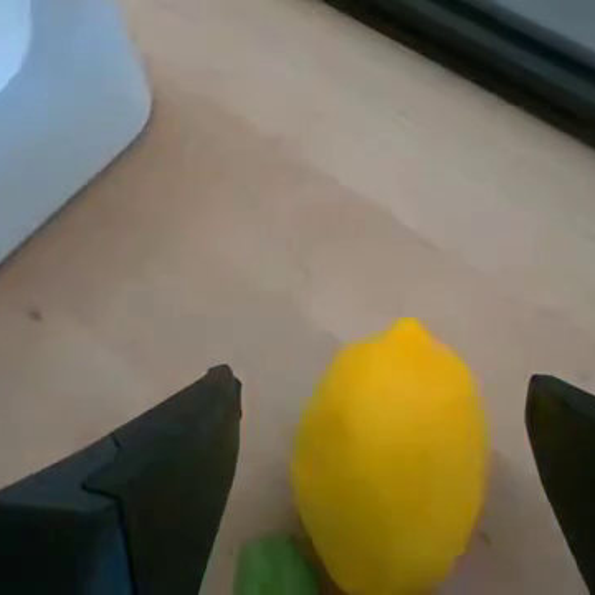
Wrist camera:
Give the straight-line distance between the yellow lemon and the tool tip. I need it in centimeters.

around 1.5cm

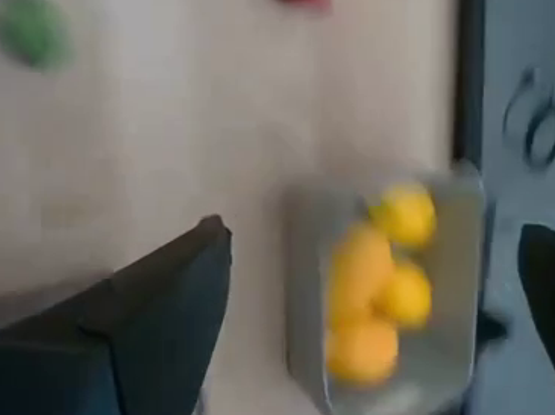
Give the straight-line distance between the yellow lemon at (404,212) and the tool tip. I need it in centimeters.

around 26.9cm

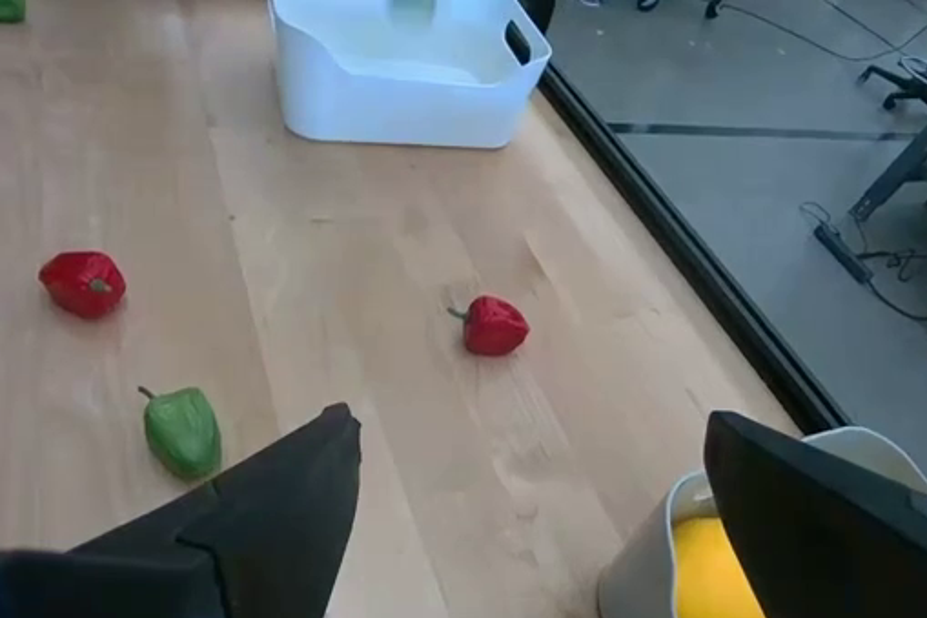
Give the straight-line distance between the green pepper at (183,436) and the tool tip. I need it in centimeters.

around 18.8cm

